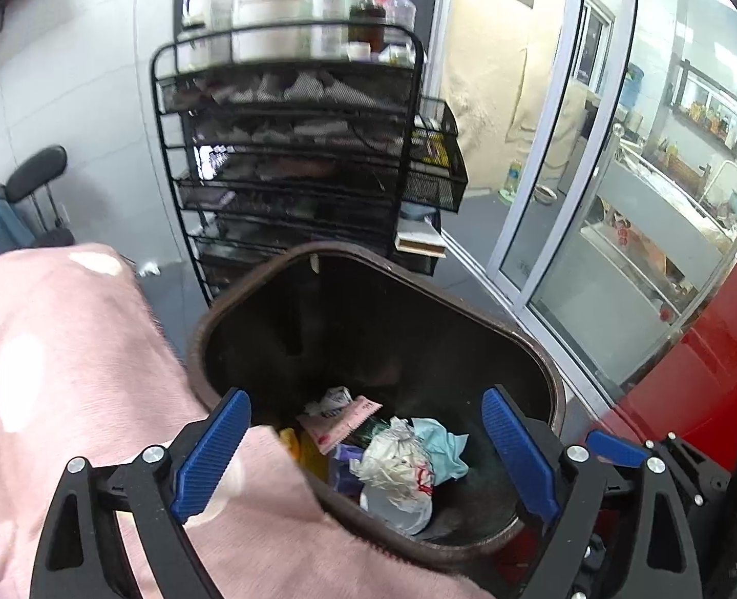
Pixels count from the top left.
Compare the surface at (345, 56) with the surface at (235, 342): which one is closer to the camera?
surface at (235, 342)
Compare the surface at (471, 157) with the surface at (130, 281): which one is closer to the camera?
surface at (130, 281)
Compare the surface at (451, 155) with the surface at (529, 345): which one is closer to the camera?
surface at (529, 345)
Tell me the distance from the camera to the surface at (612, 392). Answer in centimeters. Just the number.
82.7
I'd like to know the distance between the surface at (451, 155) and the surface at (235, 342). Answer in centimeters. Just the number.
42.1
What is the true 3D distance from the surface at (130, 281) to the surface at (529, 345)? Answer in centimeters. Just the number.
41.0
